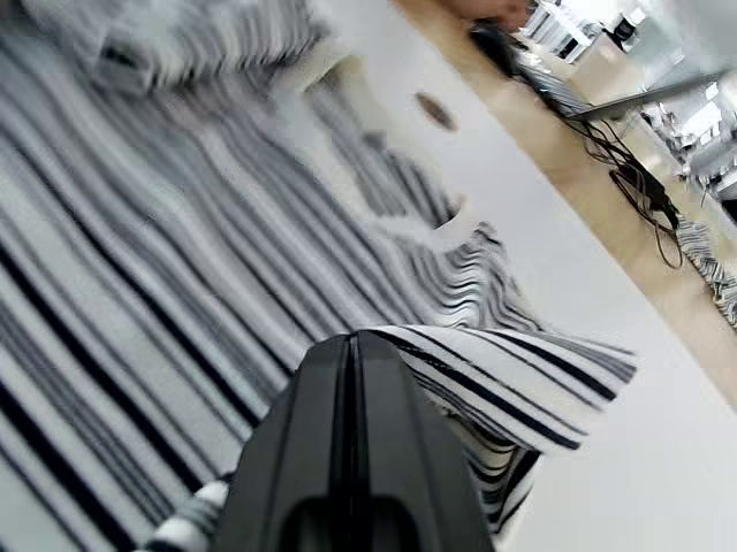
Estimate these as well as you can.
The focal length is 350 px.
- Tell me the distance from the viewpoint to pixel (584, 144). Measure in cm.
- around 55.5 cm
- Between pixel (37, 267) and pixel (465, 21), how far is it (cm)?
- around 72.0 cm
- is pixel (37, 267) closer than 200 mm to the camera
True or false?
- true
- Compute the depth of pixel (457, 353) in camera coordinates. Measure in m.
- around 0.098 m
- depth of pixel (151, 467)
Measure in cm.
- around 9.6 cm
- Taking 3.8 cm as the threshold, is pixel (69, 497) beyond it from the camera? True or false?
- true
